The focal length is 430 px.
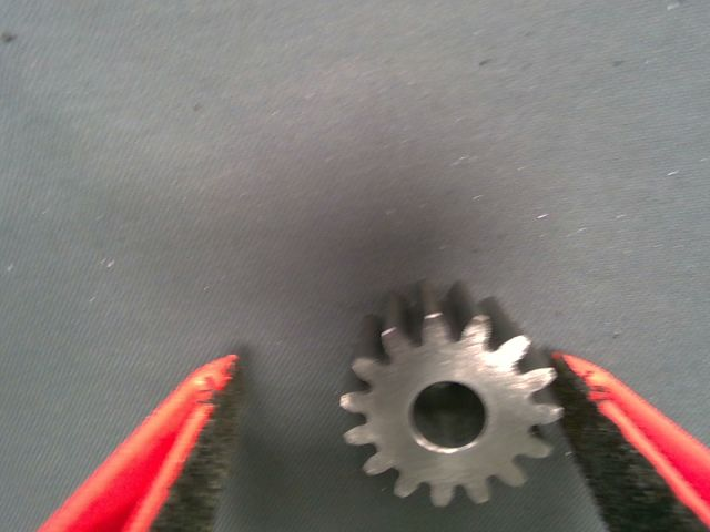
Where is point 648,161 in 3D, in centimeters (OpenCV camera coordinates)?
(6.2, -2.4, 9.0)

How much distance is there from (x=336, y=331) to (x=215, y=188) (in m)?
0.044

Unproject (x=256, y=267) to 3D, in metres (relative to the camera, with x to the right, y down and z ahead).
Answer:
(-0.024, -0.002, 0.102)

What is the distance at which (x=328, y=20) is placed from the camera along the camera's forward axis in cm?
8.8

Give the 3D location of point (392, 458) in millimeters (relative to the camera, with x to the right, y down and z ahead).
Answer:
(7, 36, 84)

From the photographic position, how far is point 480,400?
8.4cm

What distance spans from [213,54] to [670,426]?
111 mm

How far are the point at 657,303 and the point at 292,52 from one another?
0.099 meters

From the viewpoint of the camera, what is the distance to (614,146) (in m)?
0.090

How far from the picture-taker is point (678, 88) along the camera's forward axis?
87 mm

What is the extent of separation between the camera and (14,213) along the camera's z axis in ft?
0.341

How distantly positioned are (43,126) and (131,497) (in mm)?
86

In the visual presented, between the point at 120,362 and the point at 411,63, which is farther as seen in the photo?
the point at 120,362

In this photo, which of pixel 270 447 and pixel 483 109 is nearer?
pixel 483 109

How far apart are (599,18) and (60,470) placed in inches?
6.91

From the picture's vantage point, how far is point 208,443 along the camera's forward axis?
0.074 meters

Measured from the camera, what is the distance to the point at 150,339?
109 mm

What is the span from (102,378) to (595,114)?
0.135m

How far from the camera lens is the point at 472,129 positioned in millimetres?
91

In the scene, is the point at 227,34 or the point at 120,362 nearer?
the point at 227,34

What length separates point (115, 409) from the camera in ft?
0.376
